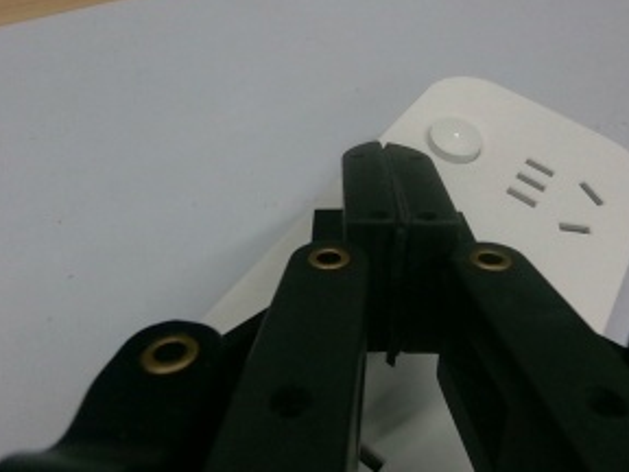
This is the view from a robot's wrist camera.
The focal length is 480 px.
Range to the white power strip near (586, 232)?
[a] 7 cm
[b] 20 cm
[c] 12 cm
[c]
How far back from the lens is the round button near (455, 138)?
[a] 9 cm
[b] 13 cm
[b]
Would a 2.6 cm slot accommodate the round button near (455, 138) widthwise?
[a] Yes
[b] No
[a]
